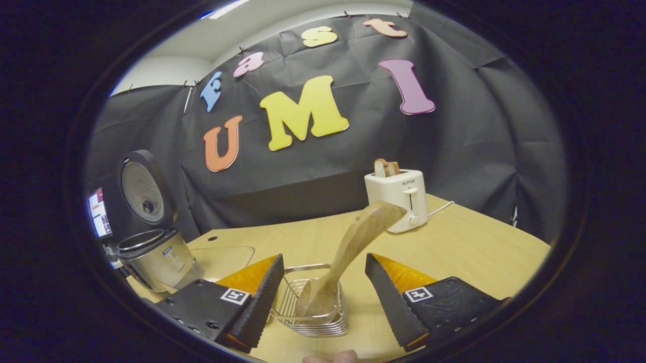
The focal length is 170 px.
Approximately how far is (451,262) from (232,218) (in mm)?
925

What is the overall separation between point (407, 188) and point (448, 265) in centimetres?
22.8

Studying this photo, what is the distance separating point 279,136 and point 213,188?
1.634 feet

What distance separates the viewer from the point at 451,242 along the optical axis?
0.270 meters

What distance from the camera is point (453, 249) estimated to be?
24.7 cm

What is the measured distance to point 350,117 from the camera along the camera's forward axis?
1.754 feet

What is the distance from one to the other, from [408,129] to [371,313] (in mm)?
618

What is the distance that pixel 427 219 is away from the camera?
41.5 cm

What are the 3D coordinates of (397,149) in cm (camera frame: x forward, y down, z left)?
(53.0, -19.0, -27.3)

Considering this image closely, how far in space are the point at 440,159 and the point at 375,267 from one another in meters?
0.605

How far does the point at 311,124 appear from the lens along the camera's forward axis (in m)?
0.585

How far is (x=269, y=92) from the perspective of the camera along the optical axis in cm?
61.9

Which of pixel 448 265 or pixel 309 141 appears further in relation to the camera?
pixel 309 141

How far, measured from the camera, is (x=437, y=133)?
47.3 centimetres

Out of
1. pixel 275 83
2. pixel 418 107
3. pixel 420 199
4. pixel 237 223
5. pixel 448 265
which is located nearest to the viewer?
pixel 448 265

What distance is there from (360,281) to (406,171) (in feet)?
1.159

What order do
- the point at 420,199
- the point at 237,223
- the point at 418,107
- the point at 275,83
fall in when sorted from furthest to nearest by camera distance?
the point at 237,223 → the point at 275,83 → the point at 418,107 → the point at 420,199

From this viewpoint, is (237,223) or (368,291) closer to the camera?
(368,291)

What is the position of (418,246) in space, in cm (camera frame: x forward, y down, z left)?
(31.0, 12.6, -21.8)

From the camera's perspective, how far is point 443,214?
15.94 inches

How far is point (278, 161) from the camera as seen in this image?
656mm

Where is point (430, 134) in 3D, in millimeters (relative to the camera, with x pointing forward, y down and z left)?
(482, -264, -408)

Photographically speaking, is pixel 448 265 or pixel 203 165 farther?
pixel 203 165
